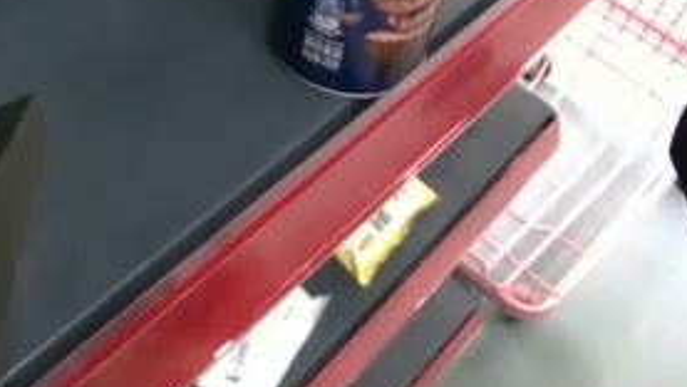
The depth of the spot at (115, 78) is 31 centimetres.
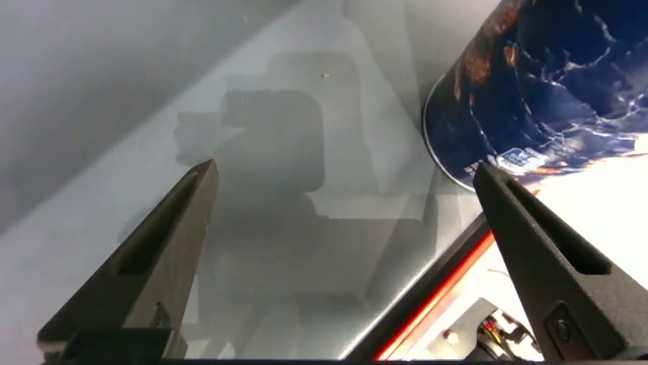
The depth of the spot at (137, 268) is 8 centimetres.
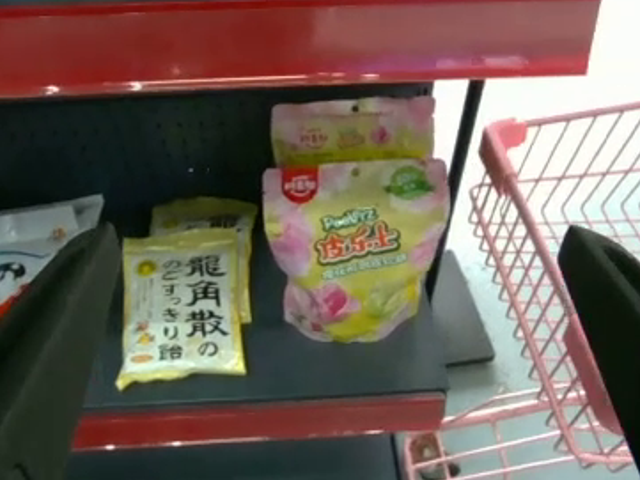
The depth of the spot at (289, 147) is 60 centimetres.
